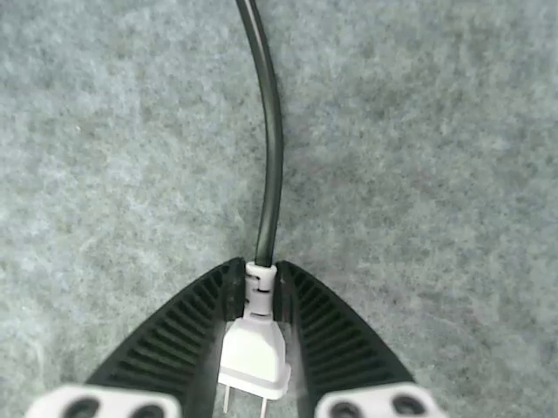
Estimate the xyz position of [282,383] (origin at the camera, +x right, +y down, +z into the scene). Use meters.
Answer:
(-0.002, 0.054, 0.122)

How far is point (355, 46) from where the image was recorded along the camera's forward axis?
112 millimetres

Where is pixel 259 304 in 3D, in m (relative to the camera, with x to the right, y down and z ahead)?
(-0.009, 0.028, 0.117)

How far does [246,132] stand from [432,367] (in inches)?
3.81

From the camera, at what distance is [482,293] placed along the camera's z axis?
125mm

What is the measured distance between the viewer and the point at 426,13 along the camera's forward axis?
110 millimetres

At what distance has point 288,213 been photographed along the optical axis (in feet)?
0.40

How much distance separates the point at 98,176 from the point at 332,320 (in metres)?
0.08

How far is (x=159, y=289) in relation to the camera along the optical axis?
12.6cm

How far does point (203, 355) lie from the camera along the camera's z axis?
0.286 feet

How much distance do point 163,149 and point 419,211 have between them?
80mm

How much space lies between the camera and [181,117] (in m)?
0.12

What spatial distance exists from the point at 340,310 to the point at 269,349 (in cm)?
3.1

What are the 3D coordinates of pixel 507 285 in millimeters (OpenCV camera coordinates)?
(69, 24, 124)

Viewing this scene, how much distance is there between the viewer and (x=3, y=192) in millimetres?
121

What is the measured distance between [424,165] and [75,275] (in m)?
0.11

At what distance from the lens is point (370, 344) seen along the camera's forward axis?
9.0 centimetres

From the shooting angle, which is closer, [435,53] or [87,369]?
[435,53]

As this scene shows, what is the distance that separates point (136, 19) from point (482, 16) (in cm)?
9.8
